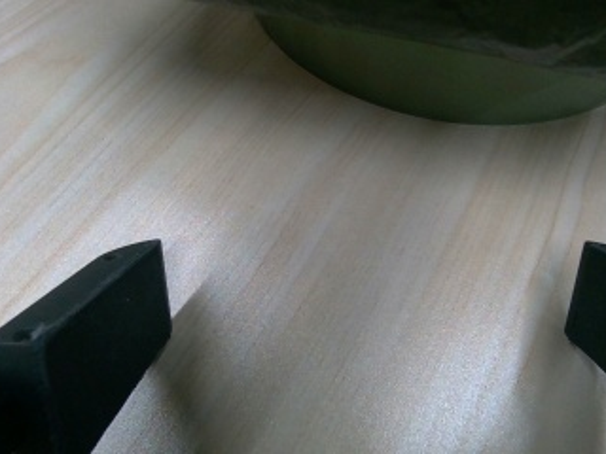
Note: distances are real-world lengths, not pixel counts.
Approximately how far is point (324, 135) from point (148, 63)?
0.066m

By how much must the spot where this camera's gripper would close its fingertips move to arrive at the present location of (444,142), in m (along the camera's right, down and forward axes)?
(0.024, -0.032, 0.006)

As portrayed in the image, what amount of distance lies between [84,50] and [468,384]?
0.514 ft

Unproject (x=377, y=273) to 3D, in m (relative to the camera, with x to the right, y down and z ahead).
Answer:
(0.019, 0.012, 0.102)

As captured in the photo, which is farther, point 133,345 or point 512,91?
point 512,91

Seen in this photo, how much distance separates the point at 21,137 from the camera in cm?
12.8

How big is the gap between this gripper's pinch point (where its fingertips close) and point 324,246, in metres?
0.014

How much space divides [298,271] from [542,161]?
77 mm

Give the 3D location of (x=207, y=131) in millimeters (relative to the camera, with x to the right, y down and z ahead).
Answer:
(-28, -29, 125)

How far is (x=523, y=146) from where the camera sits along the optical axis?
116 mm

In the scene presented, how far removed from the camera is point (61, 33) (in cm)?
14.9

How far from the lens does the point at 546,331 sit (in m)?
0.092

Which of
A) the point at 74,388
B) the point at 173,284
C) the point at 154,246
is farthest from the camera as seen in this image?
the point at 173,284

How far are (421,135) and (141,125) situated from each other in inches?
3.32

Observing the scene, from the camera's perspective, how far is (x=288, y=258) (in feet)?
0.344

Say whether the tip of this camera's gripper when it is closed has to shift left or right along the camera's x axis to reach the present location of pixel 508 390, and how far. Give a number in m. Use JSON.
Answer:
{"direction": "right", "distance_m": 0.028}

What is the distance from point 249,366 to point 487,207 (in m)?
0.074

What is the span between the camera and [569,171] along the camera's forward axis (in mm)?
111

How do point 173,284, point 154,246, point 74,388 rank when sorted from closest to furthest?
point 74,388 → point 154,246 → point 173,284

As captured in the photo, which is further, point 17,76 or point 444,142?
point 17,76

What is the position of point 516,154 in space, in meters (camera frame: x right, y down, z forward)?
(0.062, -0.021, 0.115)

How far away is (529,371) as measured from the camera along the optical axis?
8.9cm

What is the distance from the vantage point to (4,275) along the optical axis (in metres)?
0.108

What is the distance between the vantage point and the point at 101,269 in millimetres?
72

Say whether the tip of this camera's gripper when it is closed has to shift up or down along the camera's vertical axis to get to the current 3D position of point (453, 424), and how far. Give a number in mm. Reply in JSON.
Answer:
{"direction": "down", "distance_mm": 35}

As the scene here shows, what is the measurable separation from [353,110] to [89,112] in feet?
0.267
